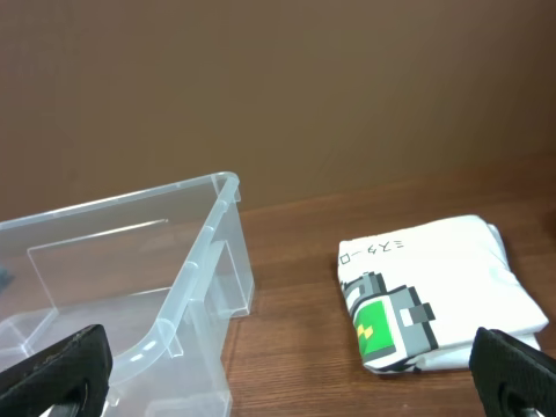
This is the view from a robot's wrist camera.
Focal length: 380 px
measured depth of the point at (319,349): 340 millimeters
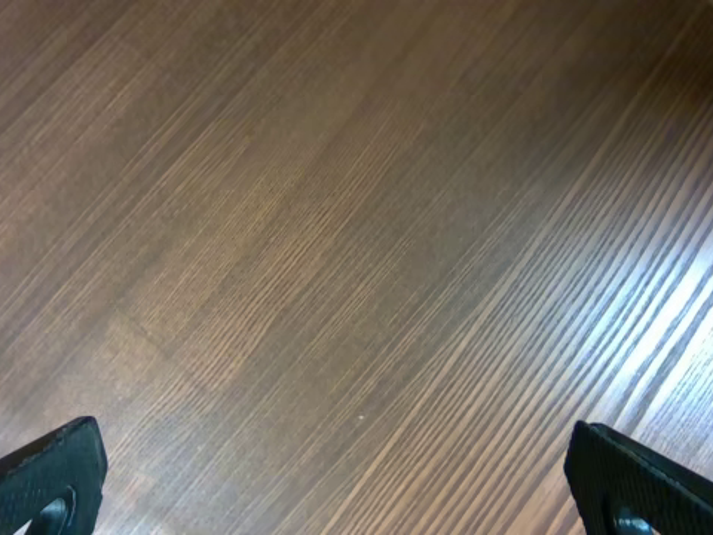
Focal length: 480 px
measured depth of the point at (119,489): 346 millimeters
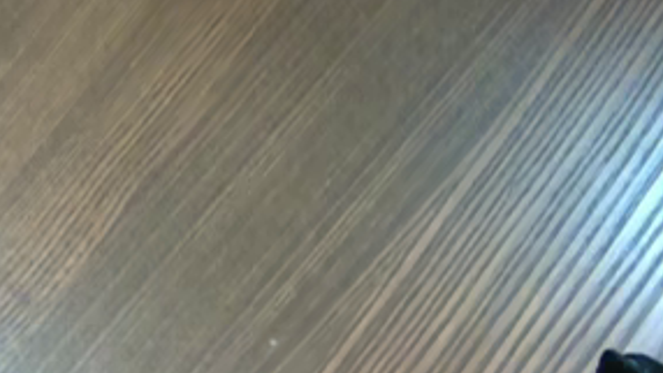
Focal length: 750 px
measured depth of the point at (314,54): 367 millimeters
